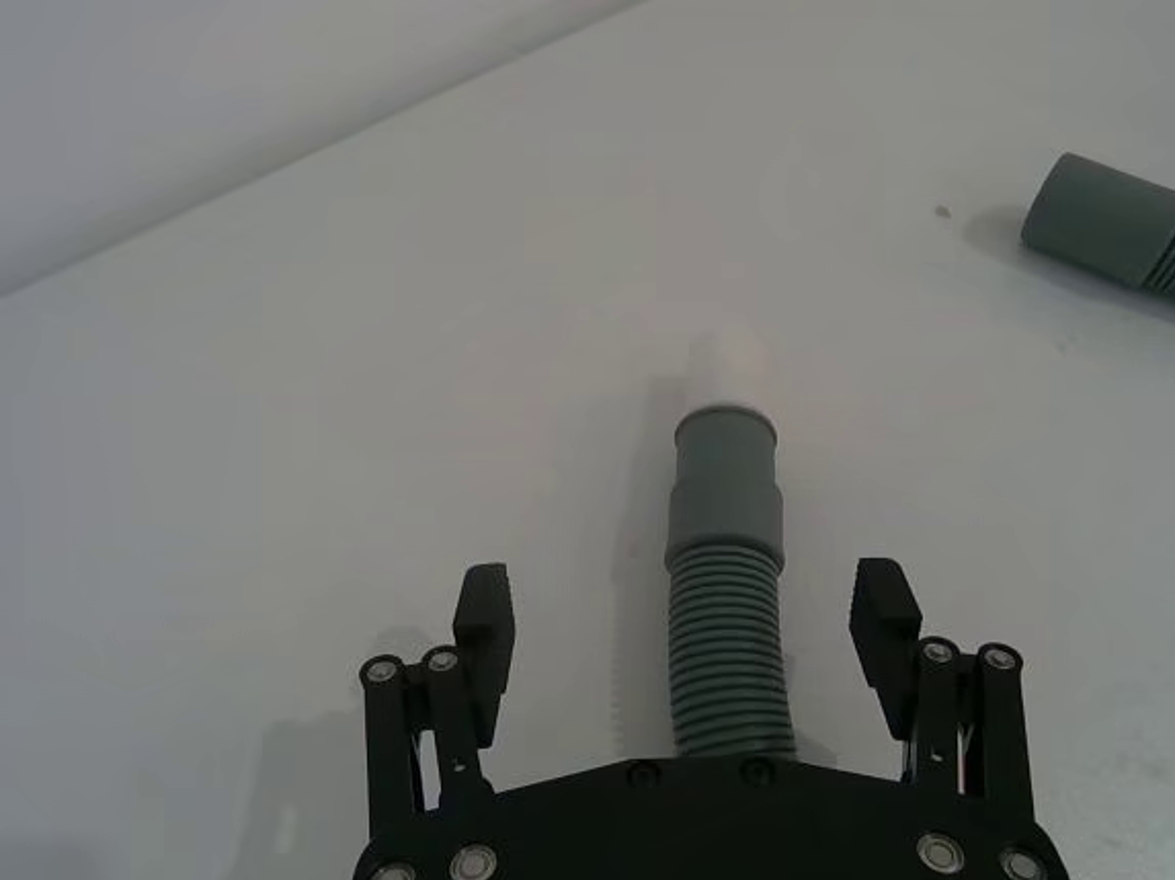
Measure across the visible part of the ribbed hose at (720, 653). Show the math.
True size ≈ 2.1 cm
Endpoints: (669, 658), (779, 648)
Apparent size = √((779 − 669)² + (658 − 648)²) = 110 px
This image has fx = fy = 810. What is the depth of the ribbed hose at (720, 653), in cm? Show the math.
Distance from the camera = focal length × true size ÷ apparent size = 810 × 2.1 ÷ 110 = 15.5 cm
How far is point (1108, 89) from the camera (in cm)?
32.4
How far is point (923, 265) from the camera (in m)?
0.254
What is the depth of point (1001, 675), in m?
0.133
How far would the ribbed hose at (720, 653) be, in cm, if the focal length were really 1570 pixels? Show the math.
Distance from the camera = focal length × true size ÷ apparent size = 1570 × 2.1 ÷ 110 = 30.0 cm
